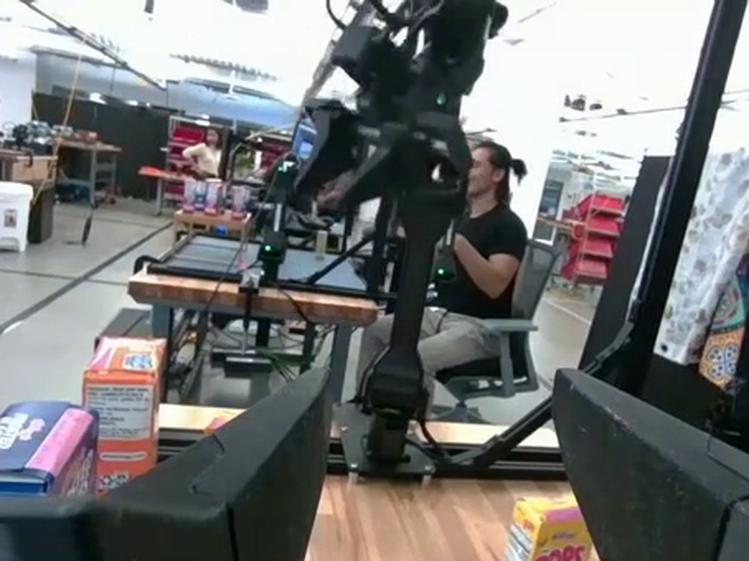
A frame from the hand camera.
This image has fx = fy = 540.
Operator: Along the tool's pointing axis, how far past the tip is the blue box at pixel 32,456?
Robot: about 88 mm
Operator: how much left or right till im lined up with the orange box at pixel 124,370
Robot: left: 178 mm
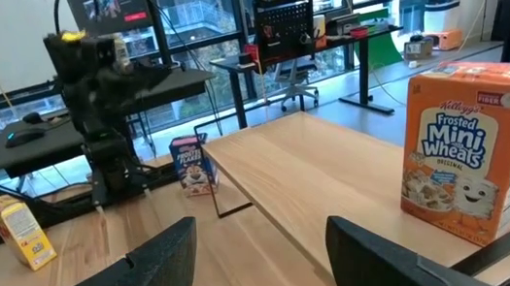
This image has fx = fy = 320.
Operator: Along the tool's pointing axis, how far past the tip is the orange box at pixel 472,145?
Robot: about 107 mm
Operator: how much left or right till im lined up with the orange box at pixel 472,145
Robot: right: 148 mm
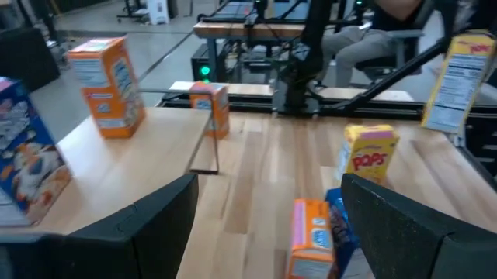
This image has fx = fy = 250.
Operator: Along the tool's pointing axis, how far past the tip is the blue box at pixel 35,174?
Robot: about 117 mm
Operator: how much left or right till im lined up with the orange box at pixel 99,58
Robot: left: 185 mm
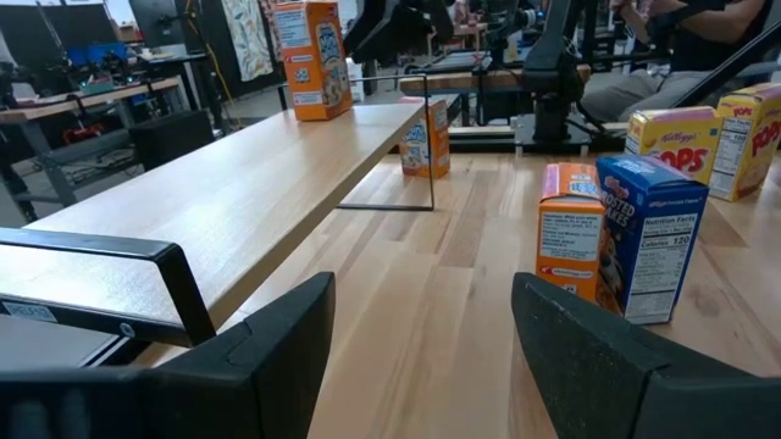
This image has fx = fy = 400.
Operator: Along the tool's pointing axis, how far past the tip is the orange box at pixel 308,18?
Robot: about 338 mm
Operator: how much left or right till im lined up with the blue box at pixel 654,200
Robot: right: 166 mm
